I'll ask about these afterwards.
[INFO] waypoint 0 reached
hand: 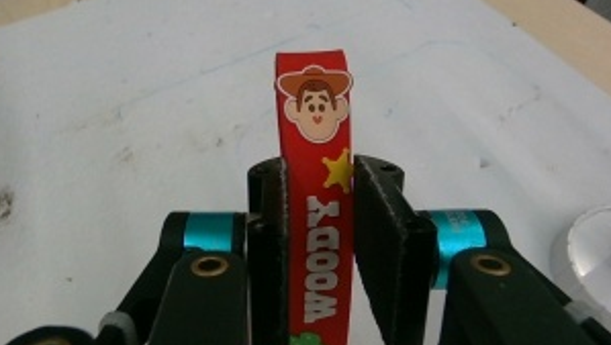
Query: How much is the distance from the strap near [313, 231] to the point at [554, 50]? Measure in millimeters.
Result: Around 256 mm.
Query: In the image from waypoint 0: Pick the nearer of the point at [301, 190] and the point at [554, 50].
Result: The point at [301, 190].
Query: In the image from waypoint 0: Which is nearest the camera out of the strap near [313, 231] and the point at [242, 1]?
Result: The strap near [313, 231].
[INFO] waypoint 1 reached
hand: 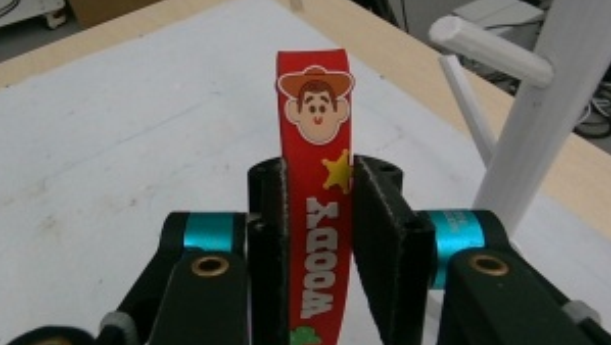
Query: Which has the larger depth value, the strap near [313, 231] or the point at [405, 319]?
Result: The strap near [313, 231].
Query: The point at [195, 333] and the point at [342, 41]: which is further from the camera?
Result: The point at [342, 41].
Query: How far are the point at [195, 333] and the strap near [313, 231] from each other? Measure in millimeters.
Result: Around 53 mm.
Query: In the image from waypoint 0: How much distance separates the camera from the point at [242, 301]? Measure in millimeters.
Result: Around 59 mm.
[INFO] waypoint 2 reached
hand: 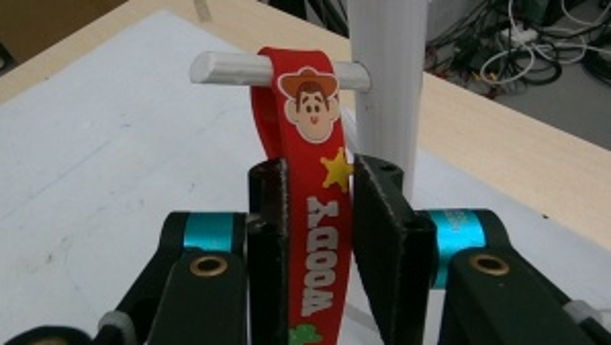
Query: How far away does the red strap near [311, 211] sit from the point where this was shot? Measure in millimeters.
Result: Around 98 mm.
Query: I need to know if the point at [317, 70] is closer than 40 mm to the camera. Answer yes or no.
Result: No.
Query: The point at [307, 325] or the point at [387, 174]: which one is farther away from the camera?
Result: The point at [307, 325].
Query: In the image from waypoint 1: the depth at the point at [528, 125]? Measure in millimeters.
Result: Around 149 mm.
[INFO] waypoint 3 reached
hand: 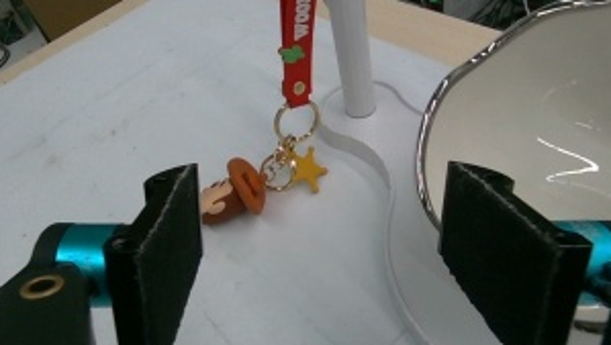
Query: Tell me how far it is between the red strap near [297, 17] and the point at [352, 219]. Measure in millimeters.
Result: Around 115 mm.
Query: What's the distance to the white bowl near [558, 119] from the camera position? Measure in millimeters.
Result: Around 205 mm.
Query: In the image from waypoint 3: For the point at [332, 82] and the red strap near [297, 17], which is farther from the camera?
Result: The point at [332, 82].
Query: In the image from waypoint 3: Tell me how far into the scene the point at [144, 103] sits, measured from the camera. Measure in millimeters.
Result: Around 379 mm.
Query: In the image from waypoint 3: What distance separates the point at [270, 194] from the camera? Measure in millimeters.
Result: Around 282 mm.
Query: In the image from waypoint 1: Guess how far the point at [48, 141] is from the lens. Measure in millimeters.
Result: Around 326 mm.
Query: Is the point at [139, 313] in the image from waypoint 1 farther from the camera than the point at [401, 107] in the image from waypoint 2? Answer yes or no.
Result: No.
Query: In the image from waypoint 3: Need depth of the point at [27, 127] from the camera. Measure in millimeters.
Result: Around 393 mm.
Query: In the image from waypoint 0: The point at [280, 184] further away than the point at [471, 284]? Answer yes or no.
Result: Yes.
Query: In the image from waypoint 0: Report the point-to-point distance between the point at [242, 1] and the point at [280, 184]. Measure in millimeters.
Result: Around 282 mm.
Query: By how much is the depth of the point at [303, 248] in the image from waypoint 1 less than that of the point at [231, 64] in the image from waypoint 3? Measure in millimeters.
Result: 285 mm.
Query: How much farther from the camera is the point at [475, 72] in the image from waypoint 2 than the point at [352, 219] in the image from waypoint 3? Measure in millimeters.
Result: 1012 mm.
